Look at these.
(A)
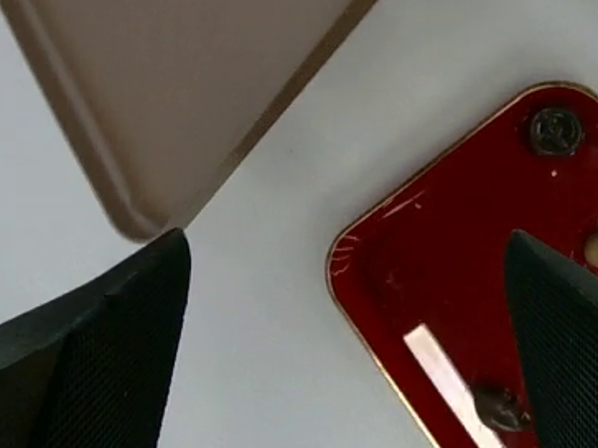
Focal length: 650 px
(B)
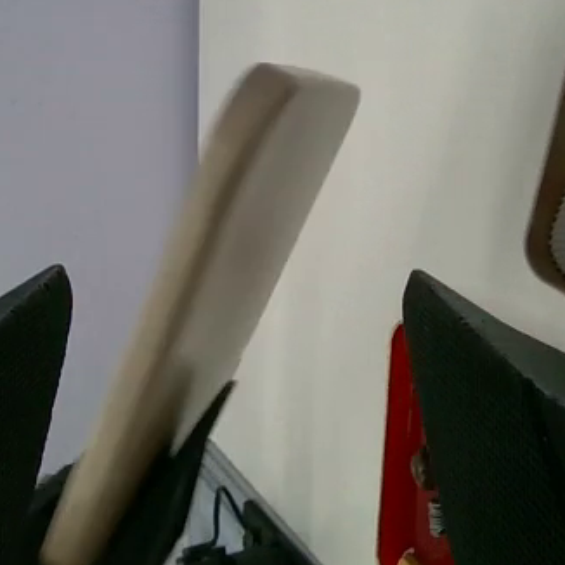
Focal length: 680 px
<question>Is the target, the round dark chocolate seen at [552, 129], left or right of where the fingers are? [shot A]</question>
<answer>right</answer>
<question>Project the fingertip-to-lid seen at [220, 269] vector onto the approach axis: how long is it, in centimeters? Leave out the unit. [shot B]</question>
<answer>2.9</answer>
